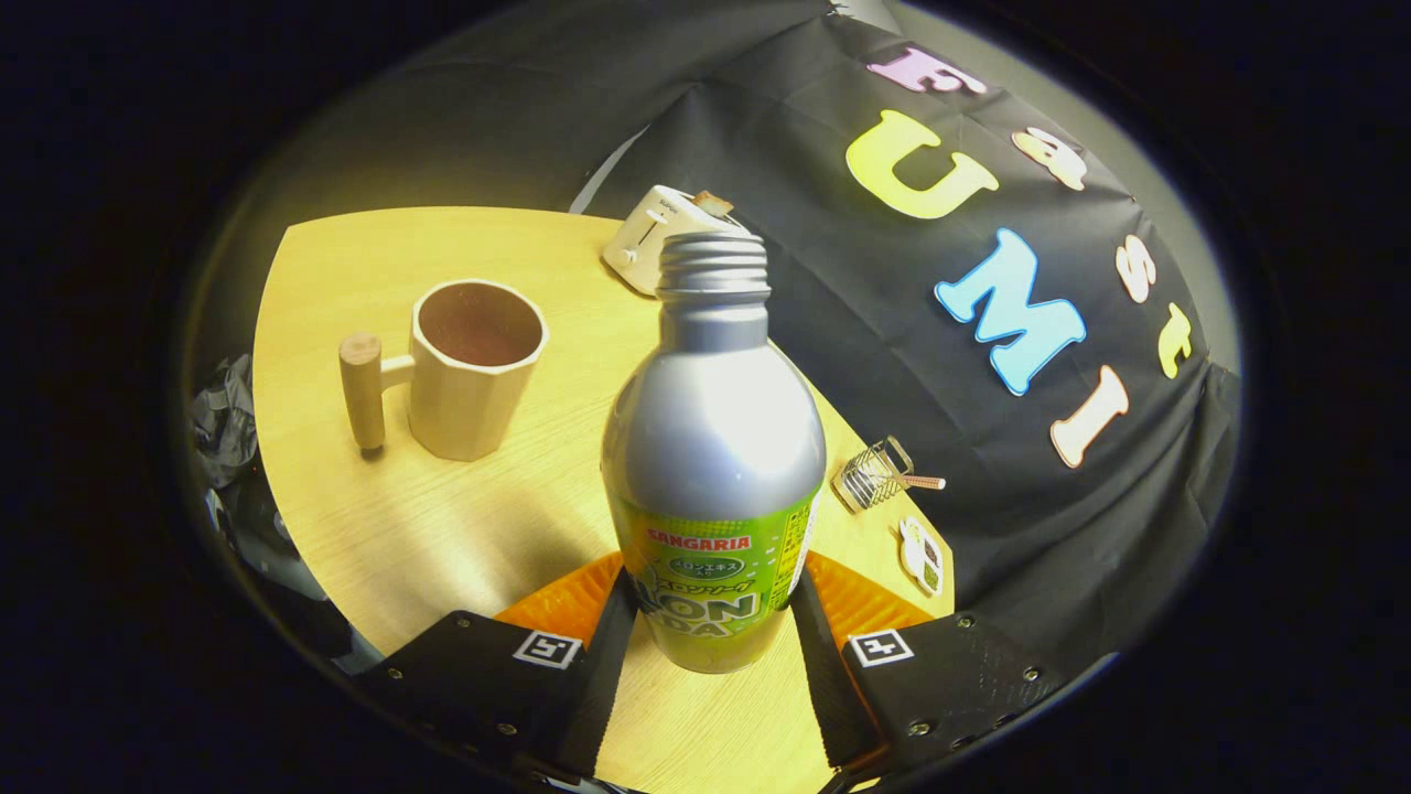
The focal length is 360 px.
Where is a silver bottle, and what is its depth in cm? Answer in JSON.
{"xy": [712, 439], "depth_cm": 7.8}
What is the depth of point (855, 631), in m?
0.079
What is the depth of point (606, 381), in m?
0.355
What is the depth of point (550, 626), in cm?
7.9
